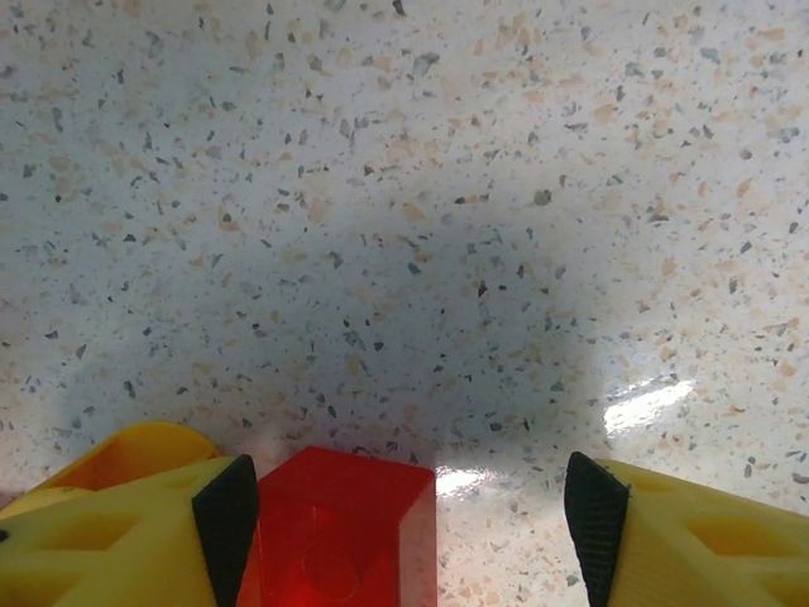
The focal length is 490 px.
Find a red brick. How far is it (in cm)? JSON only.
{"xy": [344, 533], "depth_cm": 9.3}
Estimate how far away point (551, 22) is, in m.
0.097
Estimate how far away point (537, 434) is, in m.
0.112
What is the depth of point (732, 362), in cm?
10.7
